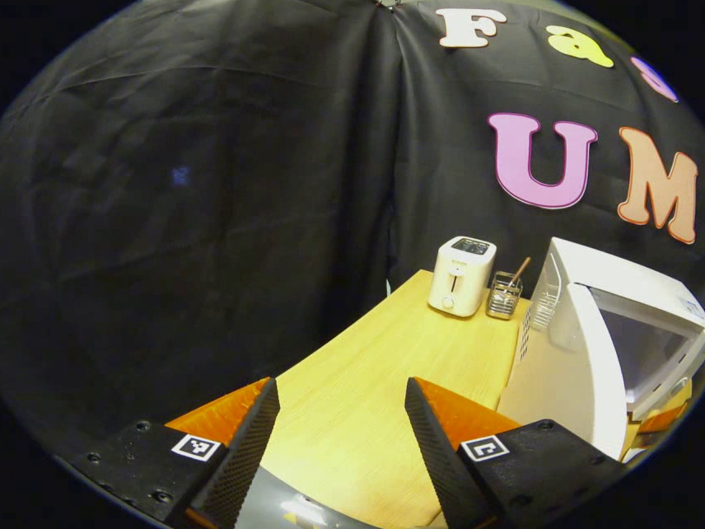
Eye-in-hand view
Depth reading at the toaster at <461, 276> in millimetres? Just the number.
534
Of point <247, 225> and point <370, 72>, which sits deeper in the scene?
point <370, 72>
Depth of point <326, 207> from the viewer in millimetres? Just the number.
590
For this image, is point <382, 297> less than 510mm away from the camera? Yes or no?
no
